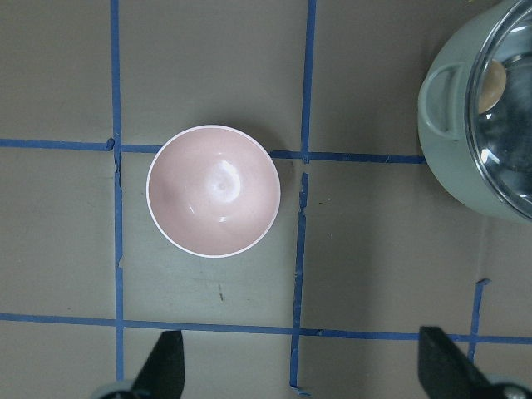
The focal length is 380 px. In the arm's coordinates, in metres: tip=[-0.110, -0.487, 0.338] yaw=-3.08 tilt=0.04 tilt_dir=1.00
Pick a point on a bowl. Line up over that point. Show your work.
Bowl: at (213, 187)
Where the gripper would land: (283, 209)
Offset right in the picture ~ -0.089 m
Offset up in the picture ~ 0.031 m
Picture right, in the arm's axes = (cos(yaw), sin(yaw)) = (cos(-3.08), sin(-3.08)) = (-0.998, -0.062)
Picture up, in the arm's axes = (-sin(yaw), cos(yaw)) = (0.062, -0.998)
Move = offset right * picture right + offset up * picture up = -0.089 * (-0.998, -0.062) + 0.031 * (0.062, -0.998) = (0.091, -0.025) m
Goal = tip + move = (-0.110, -0.487) + (0.091, -0.025) = (-0.019, -0.512) m
Length of the move = sqrt(0.091**2 + (-0.025)**2) = 0.094 m
Already lined up (within 0.02 m)? 0.094 >= 0.02, so no
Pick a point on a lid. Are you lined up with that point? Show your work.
Lid: at (499, 120)
Where the gripper would land: (283, 209)
Offset right in the picture ~ 0.251 m
Offset up in the picture ~ 0.109 m
Picture right, in the arm's axes = (cos(yaw), sin(yaw)) = (cos(-3.08), sin(-3.08)) = (-0.998, -0.062)
Picture up, in the arm's axes = (-sin(yaw), cos(yaw)) = (0.062, -0.998)
Move = offset right * picture right + offset up * picture up = 0.251 * (-0.998, -0.062) + 0.109 * (0.062, -0.998) = (-0.244, -0.124) m
Goal = tip + move = (-0.110, -0.487) + (-0.244, -0.124) = (-0.354, -0.611) m
Length of the move = sqrt((-0.244)**2 + (-0.124)**2) = 0.274 m
Lined up (within 0.02 m)? 0.274 >= 0.02, so no
